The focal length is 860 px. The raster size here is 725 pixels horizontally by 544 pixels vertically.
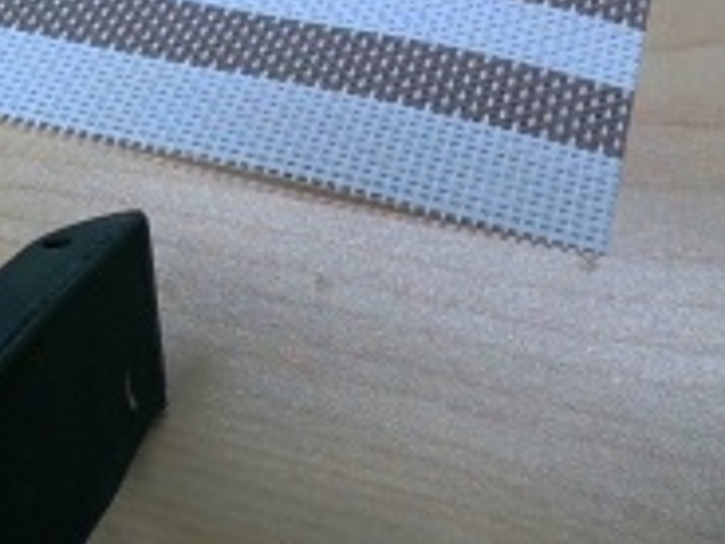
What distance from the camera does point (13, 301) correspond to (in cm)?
7.1

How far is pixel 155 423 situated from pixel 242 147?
38 mm

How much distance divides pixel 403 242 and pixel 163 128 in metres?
0.04

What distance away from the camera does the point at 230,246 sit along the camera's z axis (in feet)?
0.36

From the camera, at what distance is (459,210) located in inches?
4.34

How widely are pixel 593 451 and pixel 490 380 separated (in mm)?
14

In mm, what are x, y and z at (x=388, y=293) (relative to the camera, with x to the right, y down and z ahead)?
(3, 3, 107)

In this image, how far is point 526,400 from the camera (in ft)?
0.33

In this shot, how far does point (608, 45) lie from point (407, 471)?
0.217 feet

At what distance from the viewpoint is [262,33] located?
0.12 meters

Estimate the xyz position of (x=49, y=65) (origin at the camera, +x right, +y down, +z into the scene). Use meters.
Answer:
(-0.045, -0.030, 0.125)

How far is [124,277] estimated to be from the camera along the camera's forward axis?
0.269ft

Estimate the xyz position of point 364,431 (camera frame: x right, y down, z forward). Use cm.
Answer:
(0.1, 1.8, 10.0)

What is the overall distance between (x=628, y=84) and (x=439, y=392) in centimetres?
5.1

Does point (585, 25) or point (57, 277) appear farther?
point (585, 25)

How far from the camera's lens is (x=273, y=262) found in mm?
110

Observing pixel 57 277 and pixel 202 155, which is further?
pixel 202 155

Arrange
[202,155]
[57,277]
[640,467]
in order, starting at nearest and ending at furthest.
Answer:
[57,277] → [640,467] → [202,155]

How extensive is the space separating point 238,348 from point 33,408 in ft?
0.13

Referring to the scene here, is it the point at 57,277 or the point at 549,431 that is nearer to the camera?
the point at 57,277

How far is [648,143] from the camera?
112 millimetres

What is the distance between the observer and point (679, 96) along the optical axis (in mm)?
115

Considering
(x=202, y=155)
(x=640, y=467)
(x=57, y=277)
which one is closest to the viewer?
(x=57, y=277)
